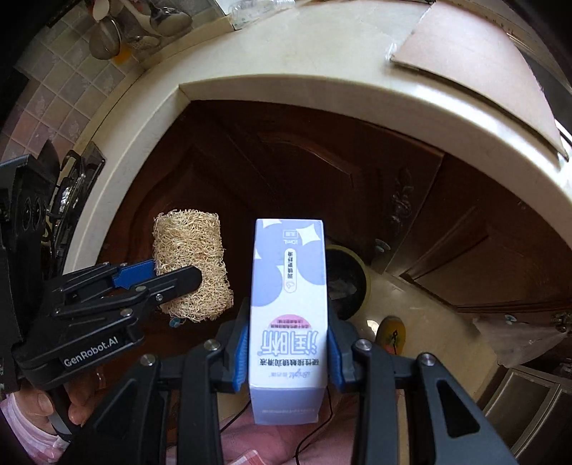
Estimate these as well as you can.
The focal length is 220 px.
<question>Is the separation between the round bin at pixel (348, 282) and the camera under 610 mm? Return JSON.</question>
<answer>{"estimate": false}</answer>
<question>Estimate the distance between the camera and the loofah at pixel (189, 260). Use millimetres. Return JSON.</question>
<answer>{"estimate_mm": 161}</answer>
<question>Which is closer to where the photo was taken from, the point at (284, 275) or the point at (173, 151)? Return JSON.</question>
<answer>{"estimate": "point at (284, 275)"}</answer>
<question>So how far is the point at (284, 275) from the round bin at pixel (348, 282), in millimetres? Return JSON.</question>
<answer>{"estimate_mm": 711}</answer>
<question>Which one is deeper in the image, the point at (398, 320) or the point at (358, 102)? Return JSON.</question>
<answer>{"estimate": "point at (398, 320)"}</answer>
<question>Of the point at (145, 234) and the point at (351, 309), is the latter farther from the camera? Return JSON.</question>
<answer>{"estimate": true}</answer>
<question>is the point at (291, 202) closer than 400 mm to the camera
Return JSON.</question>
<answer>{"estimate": false}</answer>
